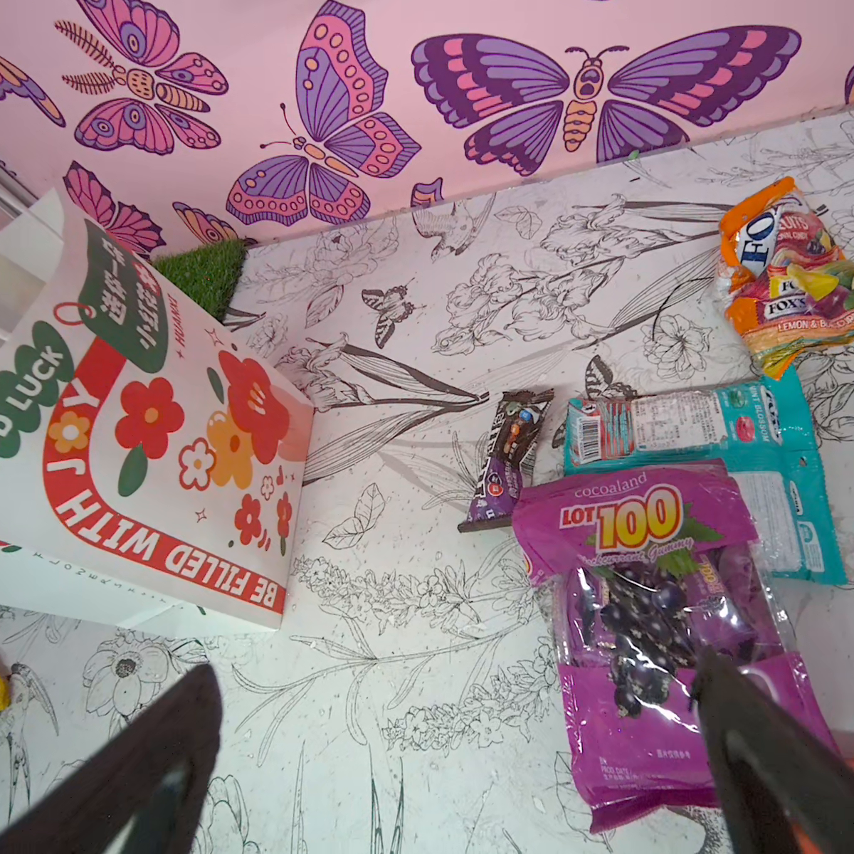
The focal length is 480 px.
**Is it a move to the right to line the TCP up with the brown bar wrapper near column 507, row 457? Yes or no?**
Yes.

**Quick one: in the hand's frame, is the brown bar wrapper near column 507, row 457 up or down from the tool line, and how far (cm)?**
10.9 centimetres down.

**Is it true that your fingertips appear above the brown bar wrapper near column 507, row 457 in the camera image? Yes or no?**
No.

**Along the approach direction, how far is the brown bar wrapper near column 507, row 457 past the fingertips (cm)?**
26.7 centimetres.

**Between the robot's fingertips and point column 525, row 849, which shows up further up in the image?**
The robot's fingertips.

